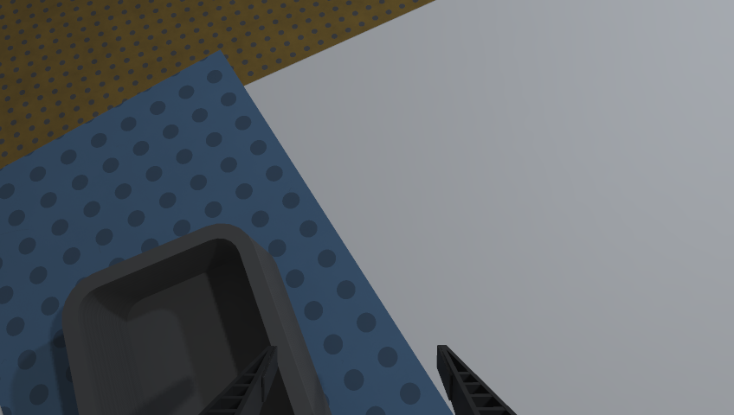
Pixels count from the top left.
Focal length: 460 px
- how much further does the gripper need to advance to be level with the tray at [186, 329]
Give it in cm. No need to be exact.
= 9
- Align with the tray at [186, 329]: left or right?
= left
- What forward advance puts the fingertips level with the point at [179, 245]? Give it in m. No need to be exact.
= 0.07
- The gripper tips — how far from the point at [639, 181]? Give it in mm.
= 212
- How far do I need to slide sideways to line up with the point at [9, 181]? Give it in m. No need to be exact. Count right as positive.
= -0.23
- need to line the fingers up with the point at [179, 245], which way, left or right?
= left
